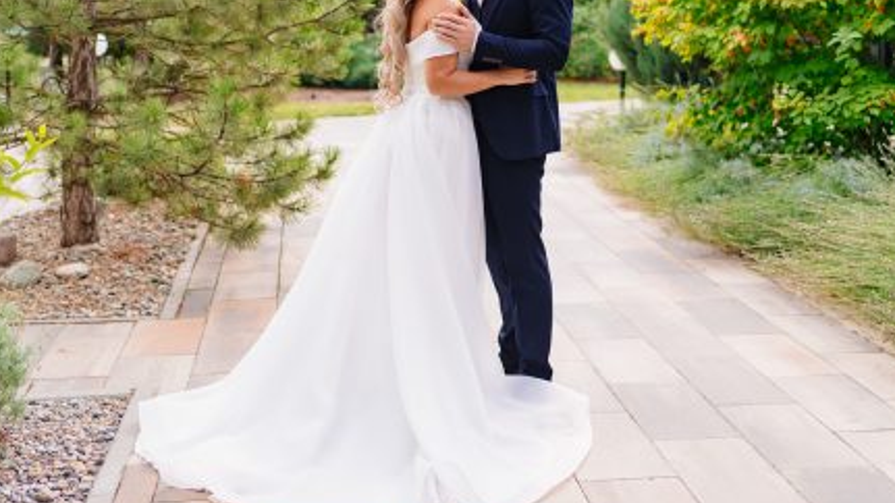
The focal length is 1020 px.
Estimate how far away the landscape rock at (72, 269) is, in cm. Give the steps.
Opposite edges: (54, 271), (90, 270)
Physical span ≈ 19.8 cm
Span in the image = √((90 − 54)² + (271 − 270)²) = 36 px
Distance = focal length × physical span ÷ span in the image = 1020 × 19.8 ÷ 36 = 561.0 cm
